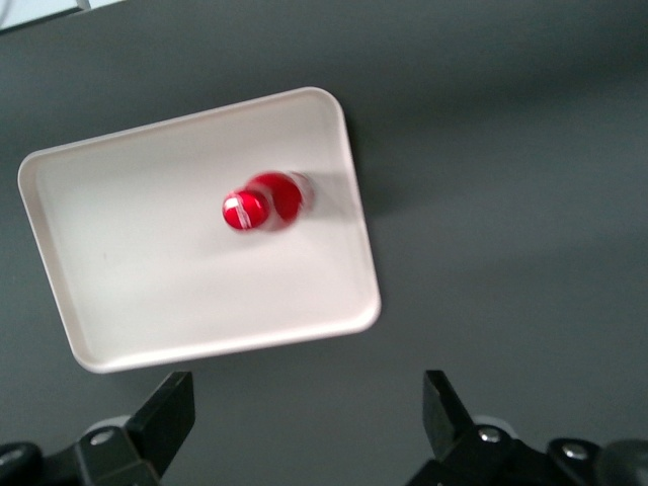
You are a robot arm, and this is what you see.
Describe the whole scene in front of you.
A pale, rounded rectangular tray lies at an angle on a dark grey surface, with a small red-capped bottle on it. My two black gripper fingers reach in from the bottom corners, and the surface to the right of the tray is empty.

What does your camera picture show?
It shows a small bottle with a red cap on a pale rectangular tray, with my two black gripper fingers at the bottom edge.

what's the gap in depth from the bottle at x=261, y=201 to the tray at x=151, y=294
13.3 centimetres

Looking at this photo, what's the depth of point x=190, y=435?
45.8 centimetres

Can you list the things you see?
A red-capped bottle, a pale tray, my gripper fingers

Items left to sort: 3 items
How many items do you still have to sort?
I have 3 items left to sort.

